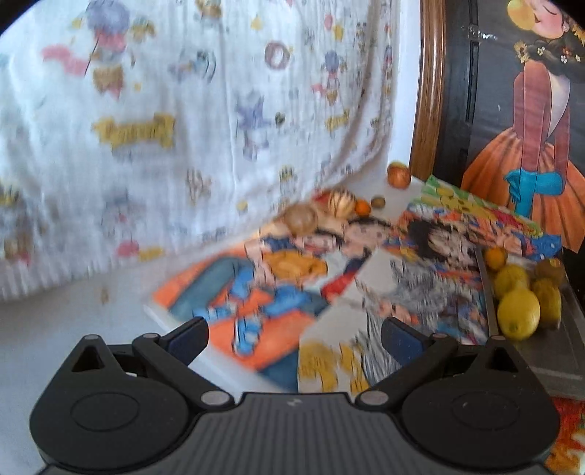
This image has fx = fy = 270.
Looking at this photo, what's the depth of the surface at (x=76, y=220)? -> 15.4 centimetres
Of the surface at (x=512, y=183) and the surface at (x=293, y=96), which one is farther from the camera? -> the surface at (x=512, y=183)
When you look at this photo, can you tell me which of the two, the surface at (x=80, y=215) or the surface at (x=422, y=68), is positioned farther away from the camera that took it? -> the surface at (x=422, y=68)
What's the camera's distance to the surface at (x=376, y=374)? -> 17.8 centimetres
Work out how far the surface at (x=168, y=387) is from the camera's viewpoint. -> 5.9 centimetres
